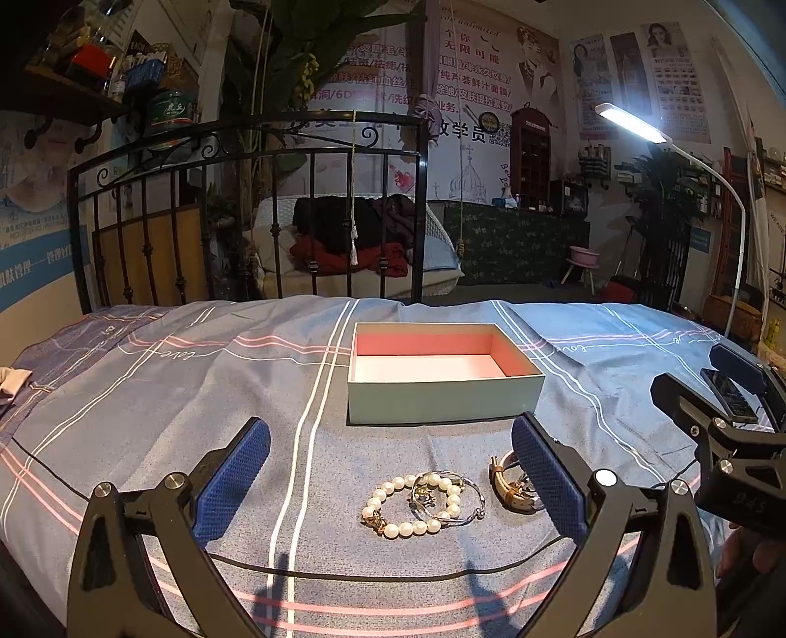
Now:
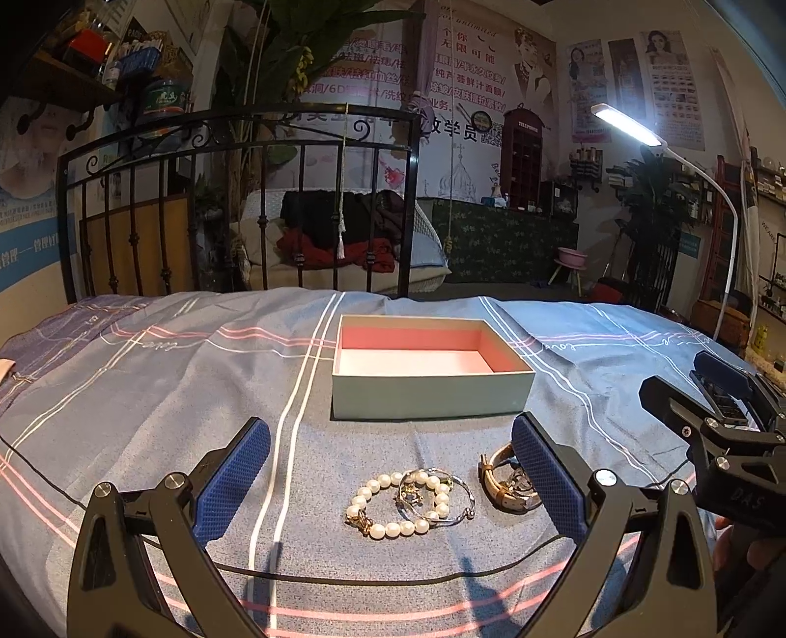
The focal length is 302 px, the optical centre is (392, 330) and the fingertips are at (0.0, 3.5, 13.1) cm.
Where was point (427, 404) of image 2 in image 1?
[440, 409]
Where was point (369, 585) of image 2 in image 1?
[382, 581]
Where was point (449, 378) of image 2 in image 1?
[462, 382]
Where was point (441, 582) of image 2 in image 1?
[451, 578]
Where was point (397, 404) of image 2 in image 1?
[411, 409]
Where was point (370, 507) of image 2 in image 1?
[384, 508]
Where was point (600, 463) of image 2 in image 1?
[605, 464]
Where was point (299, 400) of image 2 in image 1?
[316, 406]
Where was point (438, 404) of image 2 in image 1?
[451, 408]
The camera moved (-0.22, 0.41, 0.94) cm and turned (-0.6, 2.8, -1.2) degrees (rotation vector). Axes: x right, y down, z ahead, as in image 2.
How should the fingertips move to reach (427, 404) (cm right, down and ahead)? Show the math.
Match in image 1: (440, 409)
Lens distortion: small
Without the rotation = (440, 409) rotated by (0.6, -2.8, 1.2) degrees = (423, 406)
Parallax in x = 423 − 427 = -4 px, too small to triangulate
Depth by eye ≈ 27.1 cm
Right of the camera ≈ 3.2 cm
Down from the camera ≈ 6.8 cm
From the fingertips = (right, down, depth) − fingertips = (3.2, 6.8, 27.1) − (0.0, 3.5, 13.1) = (3.2, 3.3, 14.0) cm
Would the fingertips close on that exact spot? no
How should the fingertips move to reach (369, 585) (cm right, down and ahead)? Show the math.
Match in image 1: (382, 581)
Lens distortion: too large to triangulate
Depth by eye ≈ 11.7 cm
Right of the camera ≈ -1.2 cm
Down from the camera ≈ 13.5 cm
From the fingertips = (right, down, depth) − fingertips = (-1.2, 13.5, 11.7) − (0.0, 3.5, 13.1) = (-1.2, 10.0, -1.4) cm
Would the fingertips close on that exact spot? no
